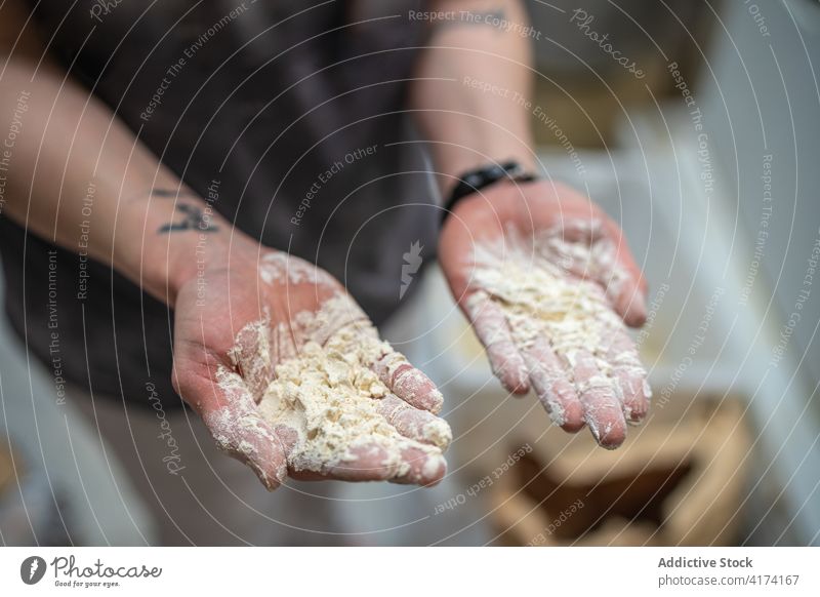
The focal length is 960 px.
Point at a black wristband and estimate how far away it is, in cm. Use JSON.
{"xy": [485, 181], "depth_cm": 69.7}
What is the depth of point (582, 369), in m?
0.594
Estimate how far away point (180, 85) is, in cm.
64.5
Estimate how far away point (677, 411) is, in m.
0.878
